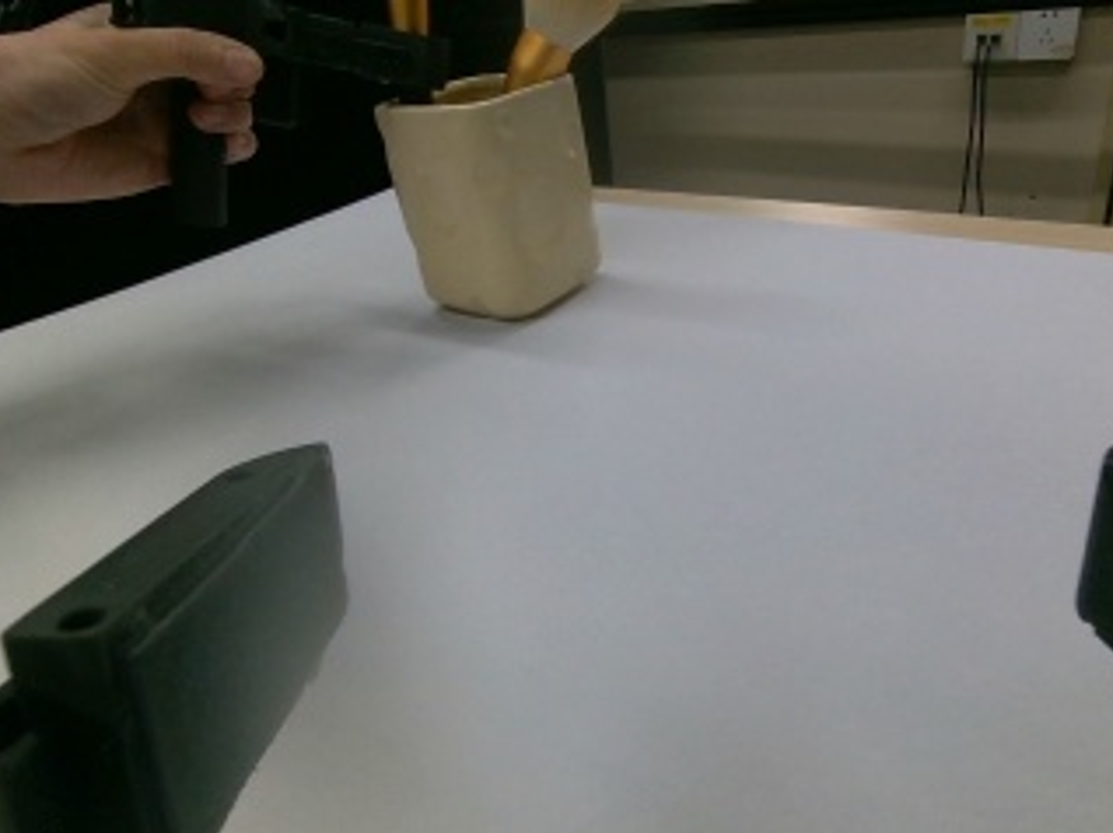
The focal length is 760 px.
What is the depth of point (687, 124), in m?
1.663
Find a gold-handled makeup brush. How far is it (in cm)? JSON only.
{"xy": [544, 36], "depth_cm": 36.3}
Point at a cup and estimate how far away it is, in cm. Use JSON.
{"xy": [488, 155], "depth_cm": 34.7}
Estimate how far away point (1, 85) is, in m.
0.299
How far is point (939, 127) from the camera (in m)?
1.380
